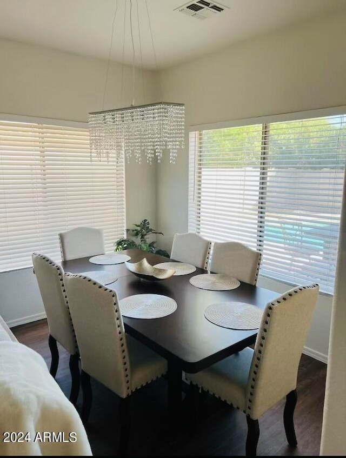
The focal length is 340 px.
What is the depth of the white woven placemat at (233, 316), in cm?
196.4
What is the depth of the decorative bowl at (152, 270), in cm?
264.8
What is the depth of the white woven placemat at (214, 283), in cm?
252.1
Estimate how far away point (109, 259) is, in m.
3.123
